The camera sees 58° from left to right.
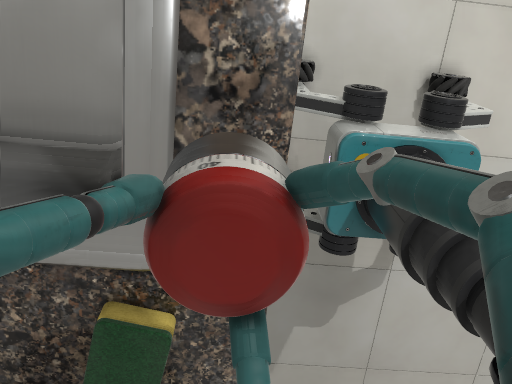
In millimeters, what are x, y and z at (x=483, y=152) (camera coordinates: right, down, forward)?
(661, -115, 1332)

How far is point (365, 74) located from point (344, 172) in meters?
1.166

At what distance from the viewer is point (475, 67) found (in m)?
1.242

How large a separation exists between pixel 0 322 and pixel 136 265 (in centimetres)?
13.9

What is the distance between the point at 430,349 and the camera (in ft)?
5.212

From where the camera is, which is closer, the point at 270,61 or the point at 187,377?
the point at 270,61

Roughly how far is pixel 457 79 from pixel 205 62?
100.4 centimetres

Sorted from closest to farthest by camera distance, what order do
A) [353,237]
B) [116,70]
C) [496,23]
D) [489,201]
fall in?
1. [489,201]
2. [116,70]
3. [353,237]
4. [496,23]

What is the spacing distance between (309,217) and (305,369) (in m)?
0.775

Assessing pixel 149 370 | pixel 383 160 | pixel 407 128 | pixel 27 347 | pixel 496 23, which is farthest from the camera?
pixel 496 23

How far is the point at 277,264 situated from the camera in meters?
0.164

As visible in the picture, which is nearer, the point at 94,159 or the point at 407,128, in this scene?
the point at 94,159

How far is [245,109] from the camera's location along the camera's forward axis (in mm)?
347

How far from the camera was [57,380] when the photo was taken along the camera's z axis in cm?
43.4

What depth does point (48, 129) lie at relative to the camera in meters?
0.517

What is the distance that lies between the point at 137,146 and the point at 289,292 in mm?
1202

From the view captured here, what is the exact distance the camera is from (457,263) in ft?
1.967

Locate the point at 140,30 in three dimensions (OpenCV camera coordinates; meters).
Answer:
(-0.081, -0.113, 0.322)

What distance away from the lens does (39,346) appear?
1.375ft

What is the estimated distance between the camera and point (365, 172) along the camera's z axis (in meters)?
0.135

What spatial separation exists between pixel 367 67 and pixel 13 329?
107.2cm

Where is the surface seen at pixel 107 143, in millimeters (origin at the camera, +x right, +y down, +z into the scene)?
(-170, -56, 526)

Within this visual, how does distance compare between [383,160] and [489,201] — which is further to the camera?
[383,160]
